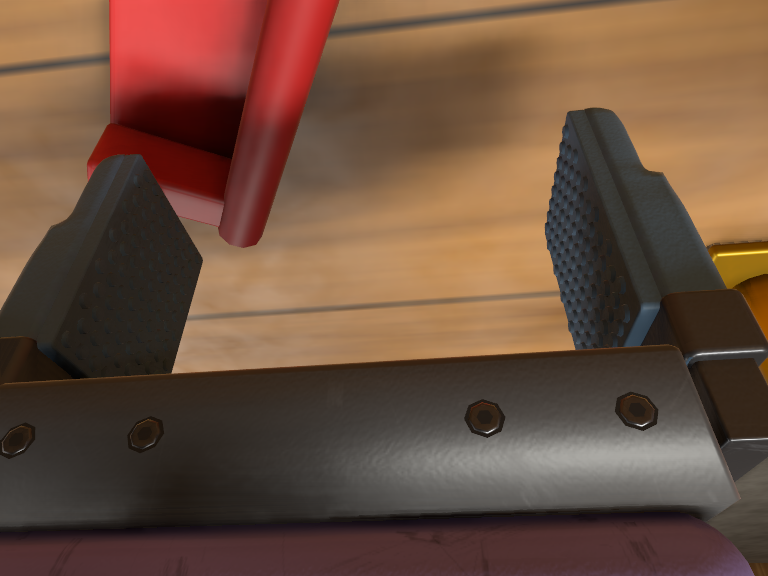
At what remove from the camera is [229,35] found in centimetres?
13.3

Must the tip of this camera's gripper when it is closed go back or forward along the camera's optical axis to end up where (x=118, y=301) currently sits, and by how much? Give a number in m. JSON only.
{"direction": "back", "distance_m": 0.023}

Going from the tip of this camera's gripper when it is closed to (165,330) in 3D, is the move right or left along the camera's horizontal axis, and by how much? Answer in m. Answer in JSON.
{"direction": "left", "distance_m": 0.046}

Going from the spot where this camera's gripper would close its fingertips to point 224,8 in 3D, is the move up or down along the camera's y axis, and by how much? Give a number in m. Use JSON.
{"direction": "up", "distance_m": 0.046}

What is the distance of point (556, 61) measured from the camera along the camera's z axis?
0.490 ft

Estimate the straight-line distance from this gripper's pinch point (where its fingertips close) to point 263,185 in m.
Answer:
0.030

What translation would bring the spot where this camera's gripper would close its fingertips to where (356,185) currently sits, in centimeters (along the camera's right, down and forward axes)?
(-0.4, -1.4, 5.7)

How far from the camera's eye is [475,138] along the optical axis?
0.170 metres

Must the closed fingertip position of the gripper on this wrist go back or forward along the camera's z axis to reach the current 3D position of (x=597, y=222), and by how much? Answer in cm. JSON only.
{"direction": "back", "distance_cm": 3.4}

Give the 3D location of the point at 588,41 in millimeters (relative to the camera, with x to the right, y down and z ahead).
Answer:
(57, -69, 145)

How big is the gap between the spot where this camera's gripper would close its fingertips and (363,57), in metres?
0.047

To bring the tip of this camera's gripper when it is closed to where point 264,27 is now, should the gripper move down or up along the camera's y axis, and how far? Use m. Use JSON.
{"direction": "up", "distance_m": 0.033}

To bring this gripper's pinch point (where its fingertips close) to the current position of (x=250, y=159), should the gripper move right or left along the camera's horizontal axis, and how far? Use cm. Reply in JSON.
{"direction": "left", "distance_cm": 2.8}

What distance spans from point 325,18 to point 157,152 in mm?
73

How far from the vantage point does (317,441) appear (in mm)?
63

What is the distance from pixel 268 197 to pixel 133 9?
0.182ft

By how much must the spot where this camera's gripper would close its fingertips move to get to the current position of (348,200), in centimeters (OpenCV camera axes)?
(-0.7, -0.9, 6.3)

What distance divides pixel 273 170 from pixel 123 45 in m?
0.050

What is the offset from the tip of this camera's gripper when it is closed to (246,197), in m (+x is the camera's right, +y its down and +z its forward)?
(-0.032, -0.002, 0.015)

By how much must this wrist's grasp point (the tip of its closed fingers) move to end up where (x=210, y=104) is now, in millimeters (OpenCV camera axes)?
(-44, -30, 20)
